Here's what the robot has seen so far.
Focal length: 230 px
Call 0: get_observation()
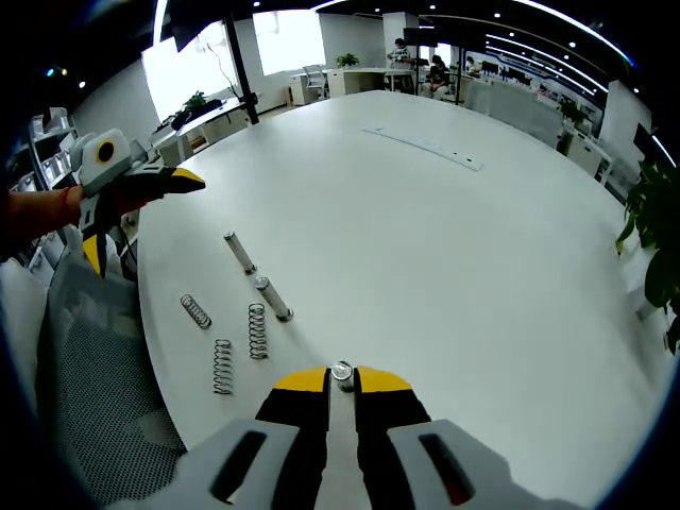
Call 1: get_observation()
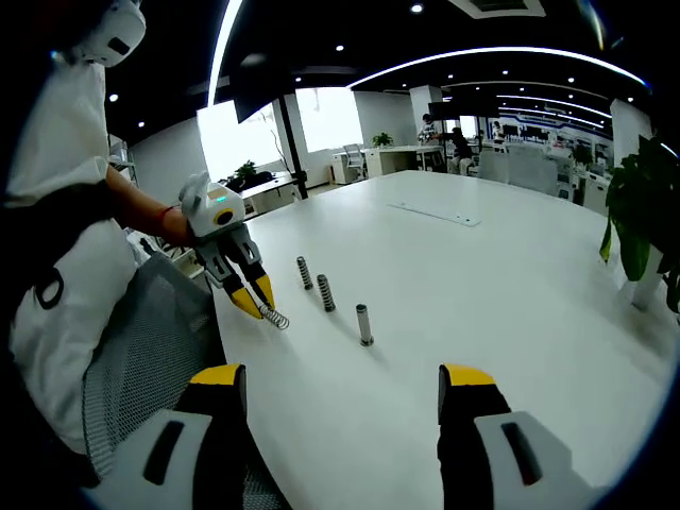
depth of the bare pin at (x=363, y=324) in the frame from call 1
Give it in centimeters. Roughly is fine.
approx. 24 centimetres
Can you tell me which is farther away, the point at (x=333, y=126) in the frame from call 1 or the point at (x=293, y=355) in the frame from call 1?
the point at (x=333, y=126) in the frame from call 1
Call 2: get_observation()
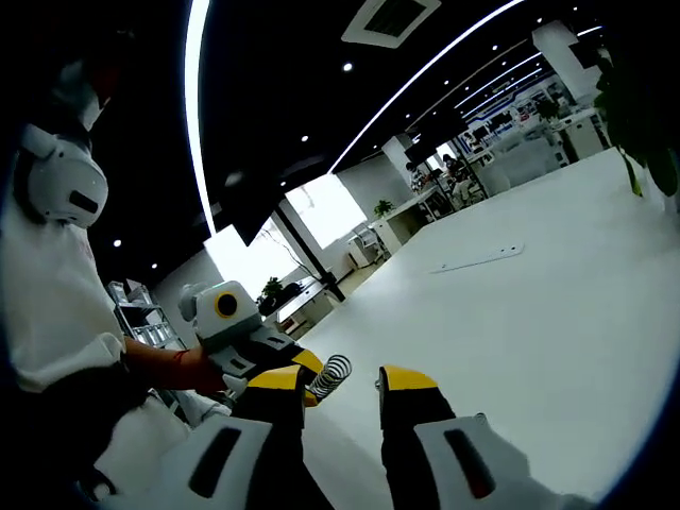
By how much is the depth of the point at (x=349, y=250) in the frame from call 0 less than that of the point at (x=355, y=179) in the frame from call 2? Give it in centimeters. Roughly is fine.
552 centimetres
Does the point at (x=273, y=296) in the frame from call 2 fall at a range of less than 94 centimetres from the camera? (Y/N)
N
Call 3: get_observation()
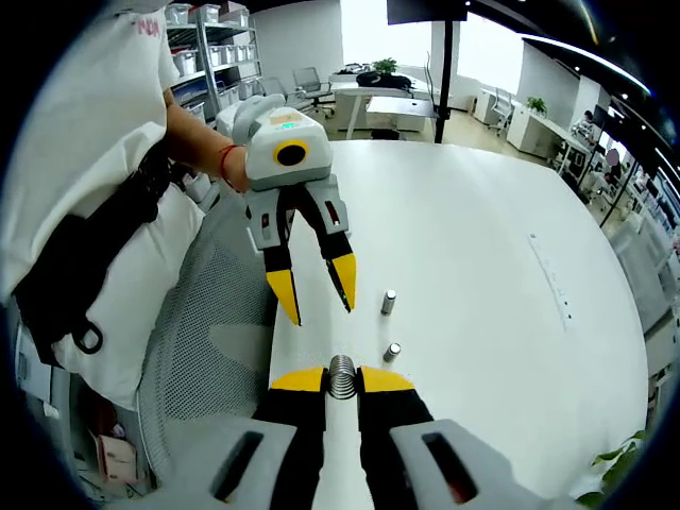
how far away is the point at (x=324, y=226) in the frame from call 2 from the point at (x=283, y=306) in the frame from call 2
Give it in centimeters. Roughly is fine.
approx. 345 centimetres
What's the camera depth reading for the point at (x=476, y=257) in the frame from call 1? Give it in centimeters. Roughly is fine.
approx. 37 centimetres
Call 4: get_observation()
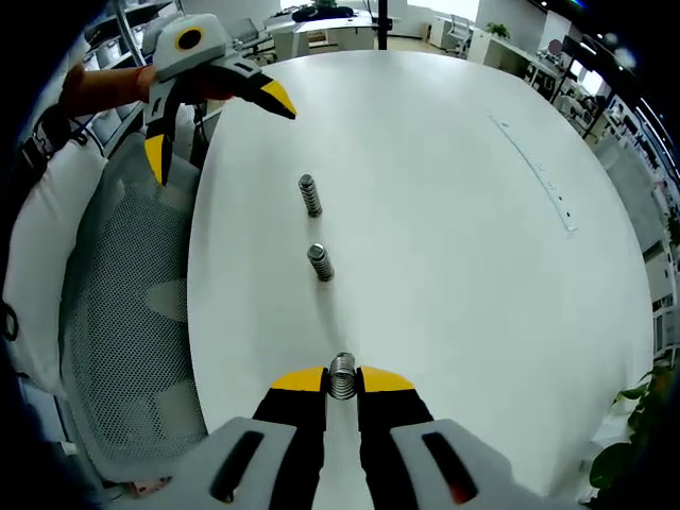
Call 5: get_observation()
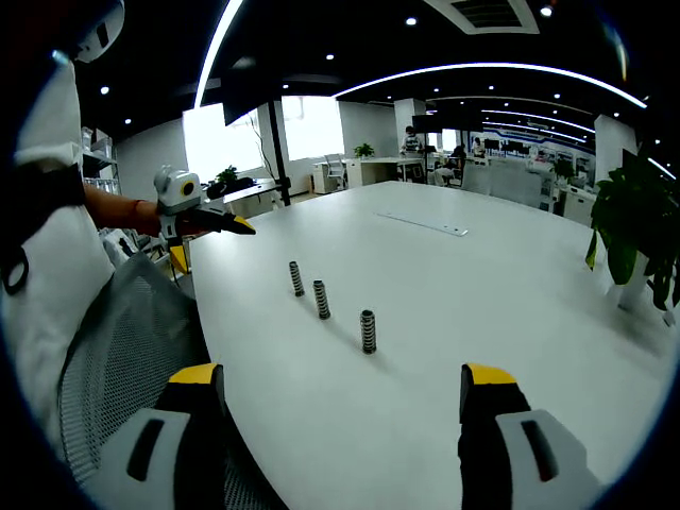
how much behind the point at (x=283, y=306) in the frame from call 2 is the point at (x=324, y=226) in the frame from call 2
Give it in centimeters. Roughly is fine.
approx. 317 centimetres
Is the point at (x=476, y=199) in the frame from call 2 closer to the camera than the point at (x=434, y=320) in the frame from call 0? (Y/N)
N
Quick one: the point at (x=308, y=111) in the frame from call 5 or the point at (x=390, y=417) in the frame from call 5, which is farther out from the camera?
the point at (x=308, y=111) in the frame from call 5
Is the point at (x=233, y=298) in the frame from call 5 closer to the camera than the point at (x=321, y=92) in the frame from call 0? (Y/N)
Y
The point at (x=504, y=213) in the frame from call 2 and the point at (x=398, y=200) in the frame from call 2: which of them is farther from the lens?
the point at (x=398, y=200) in the frame from call 2
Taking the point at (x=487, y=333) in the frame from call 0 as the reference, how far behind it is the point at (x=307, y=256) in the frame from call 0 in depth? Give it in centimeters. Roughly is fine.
approx. 8 centimetres
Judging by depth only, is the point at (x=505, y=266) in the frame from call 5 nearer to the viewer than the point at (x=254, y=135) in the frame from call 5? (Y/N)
Y
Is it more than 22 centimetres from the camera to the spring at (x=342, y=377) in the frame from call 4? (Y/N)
N
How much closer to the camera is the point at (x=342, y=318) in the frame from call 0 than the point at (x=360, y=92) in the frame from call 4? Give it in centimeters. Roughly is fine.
15 centimetres
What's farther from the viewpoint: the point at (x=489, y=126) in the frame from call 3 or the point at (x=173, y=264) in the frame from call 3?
the point at (x=489, y=126) in the frame from call 3
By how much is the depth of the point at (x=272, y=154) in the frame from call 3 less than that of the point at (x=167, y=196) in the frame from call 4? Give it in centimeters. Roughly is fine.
9 centimetres
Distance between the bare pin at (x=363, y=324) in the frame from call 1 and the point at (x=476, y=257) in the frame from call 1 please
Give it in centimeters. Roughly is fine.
approx. 27 centimetres
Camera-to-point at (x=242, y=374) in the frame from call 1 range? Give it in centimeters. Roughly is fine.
approx. 9 centimetres
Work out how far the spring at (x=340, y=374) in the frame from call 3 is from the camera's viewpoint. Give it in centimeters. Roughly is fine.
approx. 11 centimetres
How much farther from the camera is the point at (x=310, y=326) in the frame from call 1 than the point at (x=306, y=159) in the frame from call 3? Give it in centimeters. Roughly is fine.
13 centimetres
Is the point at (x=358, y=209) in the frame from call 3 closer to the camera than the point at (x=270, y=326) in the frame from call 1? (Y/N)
N
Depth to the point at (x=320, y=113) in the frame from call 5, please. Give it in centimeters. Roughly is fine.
approx. 461 centimetres
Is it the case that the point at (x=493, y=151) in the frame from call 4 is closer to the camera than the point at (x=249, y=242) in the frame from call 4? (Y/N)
N
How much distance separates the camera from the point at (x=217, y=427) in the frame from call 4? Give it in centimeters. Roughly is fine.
approx. 17 centimetres
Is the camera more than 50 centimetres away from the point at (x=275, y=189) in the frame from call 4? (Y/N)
N
